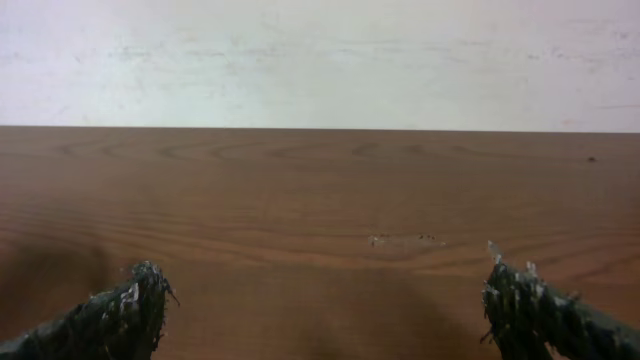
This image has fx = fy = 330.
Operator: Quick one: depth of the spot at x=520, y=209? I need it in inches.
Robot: ~15.5 in.
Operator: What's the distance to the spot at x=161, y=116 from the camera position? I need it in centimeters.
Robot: ~63.8 cm.
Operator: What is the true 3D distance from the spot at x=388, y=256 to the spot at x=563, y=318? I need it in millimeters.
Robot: ~273 mm.
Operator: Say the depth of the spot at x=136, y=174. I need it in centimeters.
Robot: ~49.2 cm.
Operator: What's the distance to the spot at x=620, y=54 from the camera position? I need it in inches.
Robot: ~20.0 in.
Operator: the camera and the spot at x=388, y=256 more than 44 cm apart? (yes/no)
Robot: No.
